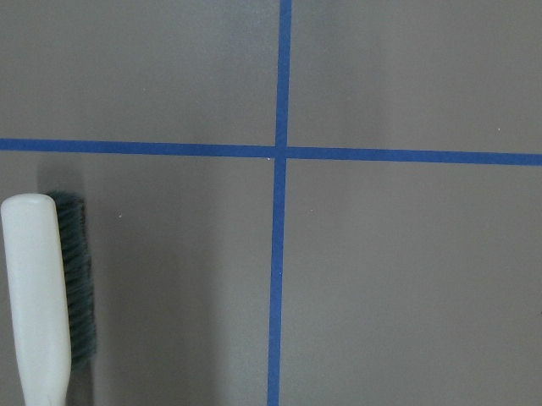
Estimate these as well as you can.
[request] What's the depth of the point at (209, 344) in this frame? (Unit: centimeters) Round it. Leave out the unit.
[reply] 33
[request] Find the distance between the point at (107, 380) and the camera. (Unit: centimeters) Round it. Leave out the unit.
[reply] 33
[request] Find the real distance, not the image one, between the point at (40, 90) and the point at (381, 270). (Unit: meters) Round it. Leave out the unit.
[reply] 0.33
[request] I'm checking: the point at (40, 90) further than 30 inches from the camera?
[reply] No.
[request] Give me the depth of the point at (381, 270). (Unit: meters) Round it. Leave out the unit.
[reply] 0.34
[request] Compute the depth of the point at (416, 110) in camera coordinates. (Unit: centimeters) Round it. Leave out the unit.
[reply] 33
